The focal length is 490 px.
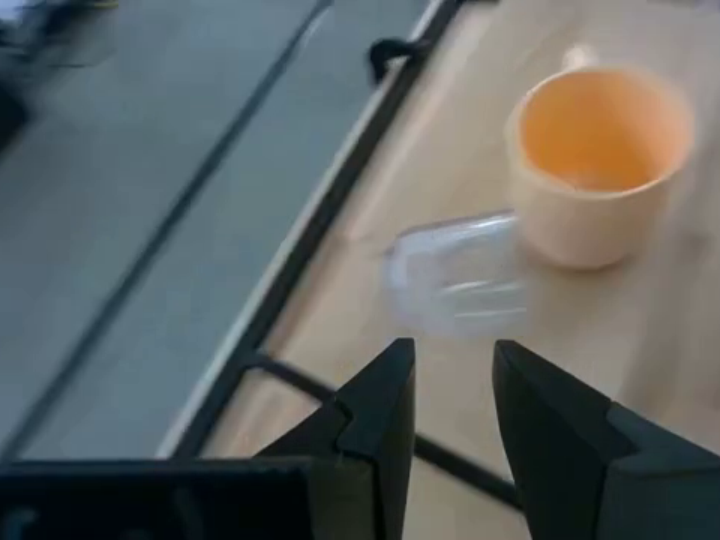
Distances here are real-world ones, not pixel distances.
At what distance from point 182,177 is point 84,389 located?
2.623 feet

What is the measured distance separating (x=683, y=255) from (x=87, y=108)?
2.44 metres

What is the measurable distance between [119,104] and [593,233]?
2361 mm

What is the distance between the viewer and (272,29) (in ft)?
7.00

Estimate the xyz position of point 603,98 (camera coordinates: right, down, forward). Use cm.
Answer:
(13.4, -9.4, 25.4)

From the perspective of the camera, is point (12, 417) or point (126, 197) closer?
point (12, 417)

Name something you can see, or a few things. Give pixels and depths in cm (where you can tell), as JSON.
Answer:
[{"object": "mug", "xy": [603, 143], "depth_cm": 27.0}, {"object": "glass", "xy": [450, 278]}]

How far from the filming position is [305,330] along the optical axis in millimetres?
330

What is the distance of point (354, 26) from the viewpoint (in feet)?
6.53

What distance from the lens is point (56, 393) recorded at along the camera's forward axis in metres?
1.64

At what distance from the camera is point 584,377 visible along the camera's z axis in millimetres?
265

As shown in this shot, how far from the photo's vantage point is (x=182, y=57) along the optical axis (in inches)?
87.41

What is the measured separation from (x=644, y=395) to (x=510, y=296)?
18.5 cm

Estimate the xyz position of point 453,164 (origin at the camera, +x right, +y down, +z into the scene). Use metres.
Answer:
(0.070, -0.078, 0.356)

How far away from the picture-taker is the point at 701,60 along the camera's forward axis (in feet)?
1.10

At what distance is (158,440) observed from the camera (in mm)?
1454

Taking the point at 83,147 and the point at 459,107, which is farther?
the point at 83,147
